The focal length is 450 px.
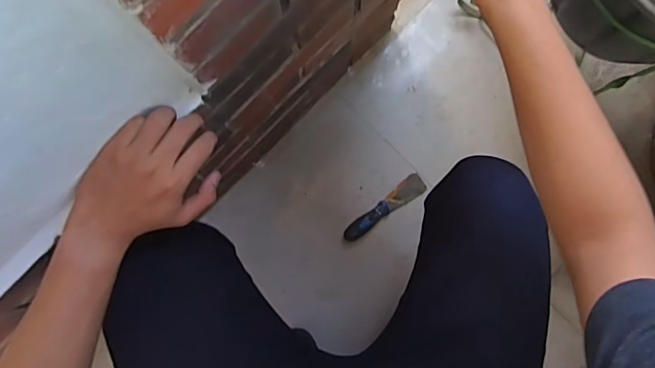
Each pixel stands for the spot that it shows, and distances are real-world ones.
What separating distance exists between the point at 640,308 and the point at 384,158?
654mm

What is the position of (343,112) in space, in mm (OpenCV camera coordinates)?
(39, -144, 932)

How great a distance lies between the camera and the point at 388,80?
3.062 feet

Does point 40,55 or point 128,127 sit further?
point 128,127

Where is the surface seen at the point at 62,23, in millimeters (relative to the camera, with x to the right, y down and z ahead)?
(-163, -99, 311)

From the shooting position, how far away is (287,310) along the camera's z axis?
0.925 m

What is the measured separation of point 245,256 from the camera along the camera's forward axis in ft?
3.013

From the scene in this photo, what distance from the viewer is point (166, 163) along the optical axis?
0.469 m

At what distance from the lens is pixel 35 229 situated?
0.499m

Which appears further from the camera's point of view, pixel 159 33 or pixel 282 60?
pixel 282 60

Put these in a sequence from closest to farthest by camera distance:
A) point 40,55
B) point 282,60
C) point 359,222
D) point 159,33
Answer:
point 40,55
point 159,33
point 282,60
point 359,222

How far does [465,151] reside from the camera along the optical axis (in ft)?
3.045

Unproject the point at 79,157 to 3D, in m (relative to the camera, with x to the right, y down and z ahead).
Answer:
(-0.230, -0.024, 0.462)

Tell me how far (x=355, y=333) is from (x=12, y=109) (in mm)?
729

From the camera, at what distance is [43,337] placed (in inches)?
16.93

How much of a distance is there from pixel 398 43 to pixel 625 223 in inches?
26.52

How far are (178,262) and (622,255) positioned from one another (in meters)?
0.524

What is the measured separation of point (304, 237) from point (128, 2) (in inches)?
26.32

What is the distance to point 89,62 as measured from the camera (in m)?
0.360

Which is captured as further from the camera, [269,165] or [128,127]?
[269,165]

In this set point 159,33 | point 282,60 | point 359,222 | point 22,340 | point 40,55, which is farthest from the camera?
point 359,222

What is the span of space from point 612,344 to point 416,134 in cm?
66.8

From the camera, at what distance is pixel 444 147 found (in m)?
0.929
